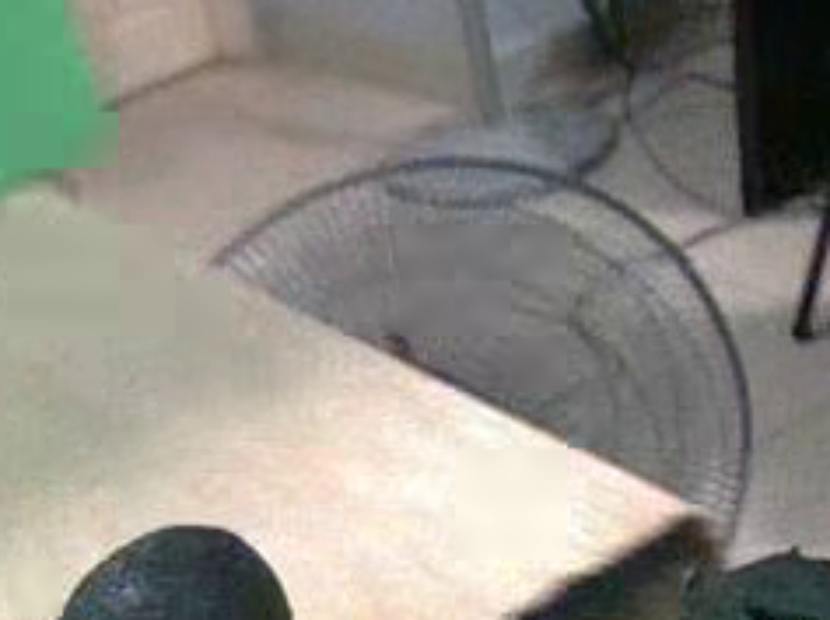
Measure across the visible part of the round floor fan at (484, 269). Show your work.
Actual size: about 32.6 cm
Endpoints: (326, 185), (746, 409)
Size in the image = sqrt((746 - 326)^2 + (409 - 185)^2) = 476 px
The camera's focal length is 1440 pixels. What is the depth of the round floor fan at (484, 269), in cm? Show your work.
Depth = focal length * actual size / size in the image = 1440 * 32.6 / 476 = 98.6 cm
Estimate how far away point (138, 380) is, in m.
0.393
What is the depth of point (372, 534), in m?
0.308
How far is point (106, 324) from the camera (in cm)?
42.7
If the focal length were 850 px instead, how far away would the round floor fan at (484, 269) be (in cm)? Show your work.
Depth = focal length * actual size / size in the image = 850 * 32.6 / 476 = 58.2 cm
